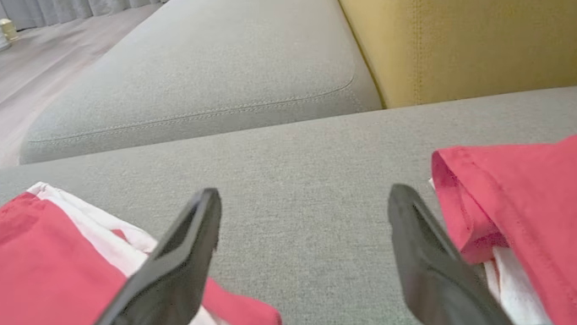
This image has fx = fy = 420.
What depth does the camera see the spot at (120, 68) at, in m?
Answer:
0.739 metres
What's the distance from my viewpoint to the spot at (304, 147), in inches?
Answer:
14.5 inches
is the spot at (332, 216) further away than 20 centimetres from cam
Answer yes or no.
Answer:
yes
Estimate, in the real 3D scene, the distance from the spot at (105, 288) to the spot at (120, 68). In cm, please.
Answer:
60.9 centimetres
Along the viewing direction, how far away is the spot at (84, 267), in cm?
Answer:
23.4 centimetres
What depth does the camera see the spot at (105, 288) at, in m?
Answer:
0.213 metres
